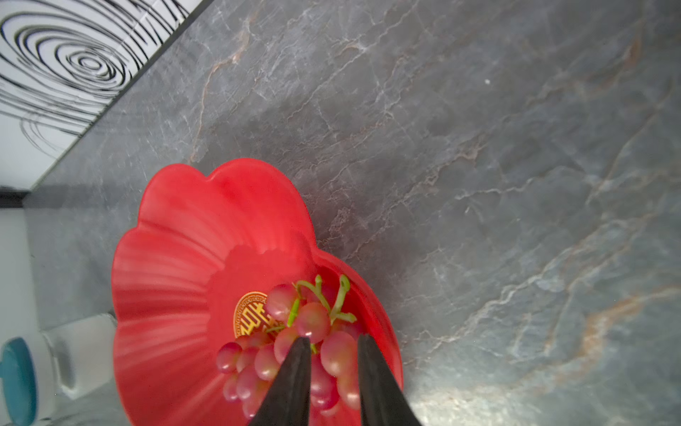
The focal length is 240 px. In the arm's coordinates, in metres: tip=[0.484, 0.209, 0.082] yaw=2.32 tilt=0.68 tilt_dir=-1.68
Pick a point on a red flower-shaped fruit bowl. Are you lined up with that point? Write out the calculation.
Red flower-shaped fruit bowl: pixel (165, 277)
Where the gripper would land if lowered straight down: (349, 327)
Gap right in the image ≈ -0.184 m
Gap up in the image ≈ 0.000 m
Image right, in the arm's axes = (cos(yaw), sin(yaw)) = (cos(2.32), sin(2.32)) = (-0.681, 0.732)
Image up, in the arm's axes = (-sin(yaw), cos(yaw)) = (-0.732, -0.681)
Move = gap right × image right + gap up × image up = -0.184 × (-0.681, 0.732) + 0.000 × (-0.732, -0.681) = (0.125, -0.135) m
Target = tip + move = (0.484, 0.209) + (0.125, -0.135) = (0.609, 0.074) m
Length of the move = √(0.125² + (-0.135)²) = 0.184 m
Lined up (within 0.02 m)? 0.184 ≥ 0.02, so no
